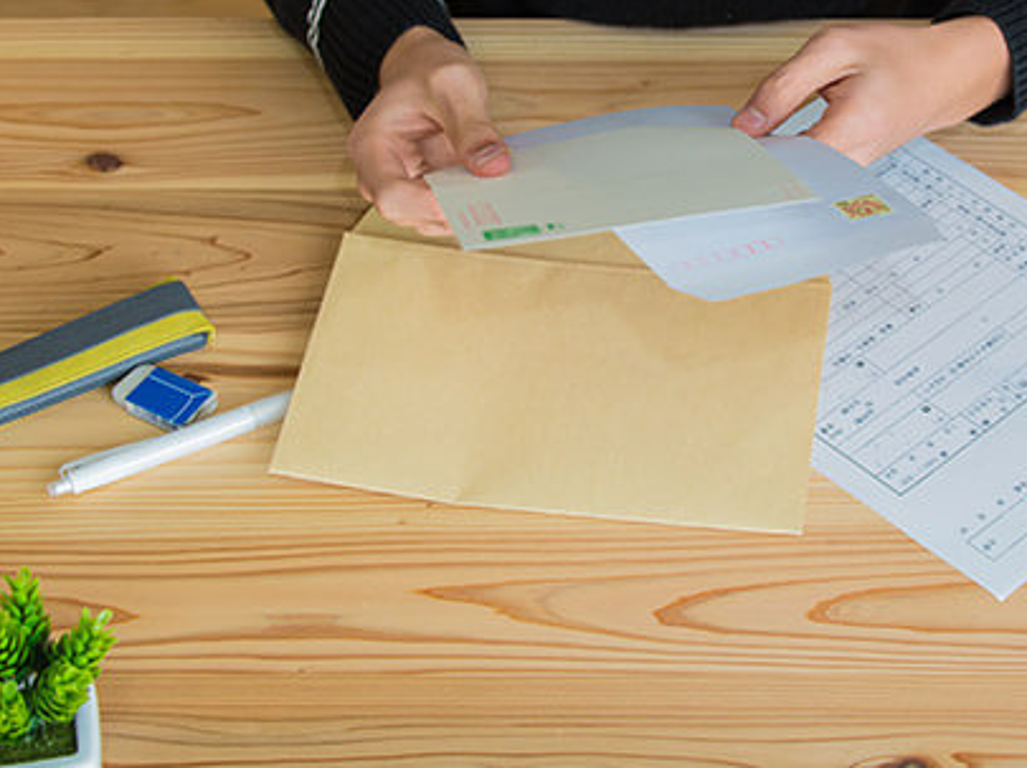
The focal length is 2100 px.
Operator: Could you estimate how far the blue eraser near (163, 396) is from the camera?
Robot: 971 millimeters.
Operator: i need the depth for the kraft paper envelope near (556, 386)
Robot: 974 millimeters.
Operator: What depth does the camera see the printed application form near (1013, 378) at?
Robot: 993 millimeters.
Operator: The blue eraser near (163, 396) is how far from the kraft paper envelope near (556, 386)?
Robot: 182 millimeters.
